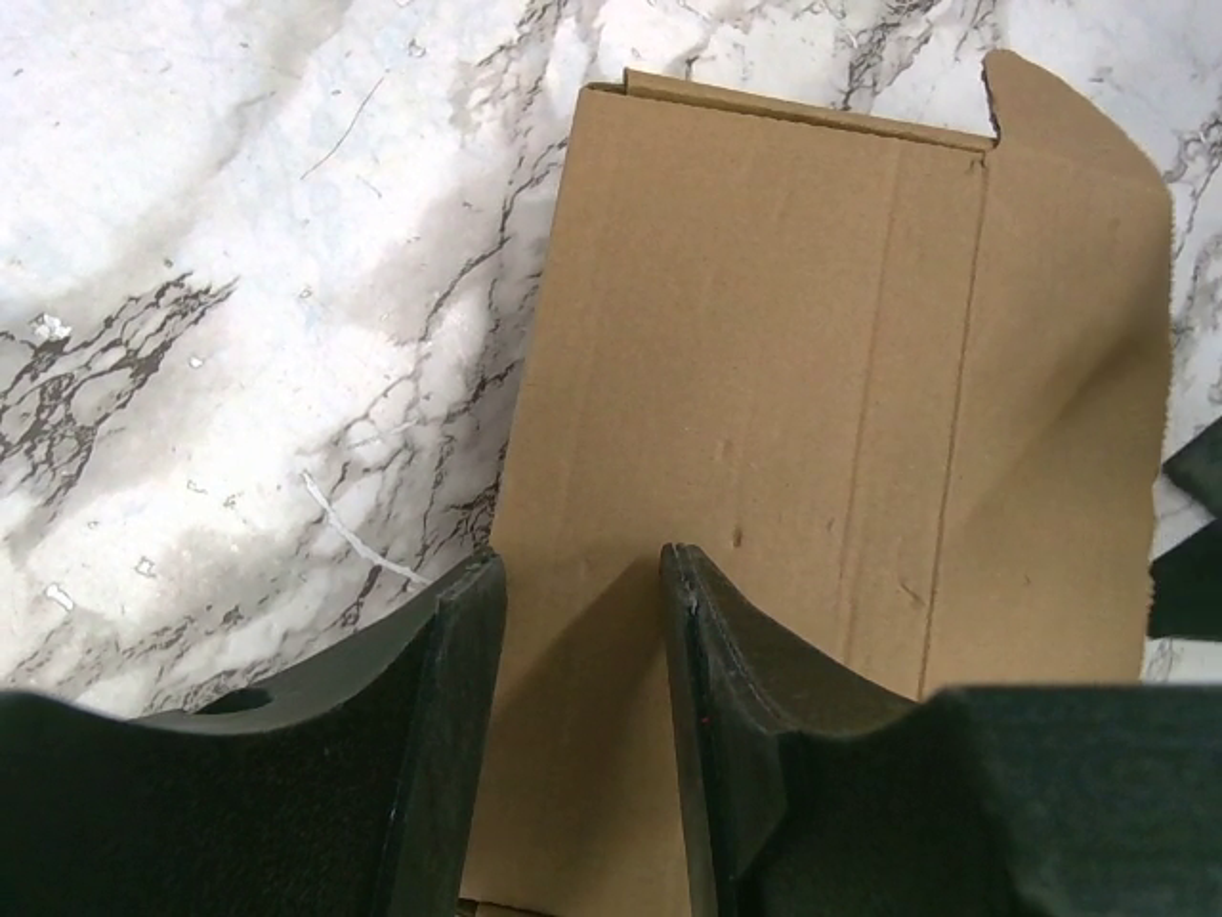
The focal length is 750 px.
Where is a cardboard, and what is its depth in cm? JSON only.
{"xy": [850, 354], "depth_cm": 15.7}
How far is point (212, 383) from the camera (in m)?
0.176
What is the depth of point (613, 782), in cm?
14.7
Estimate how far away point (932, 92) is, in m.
0.260
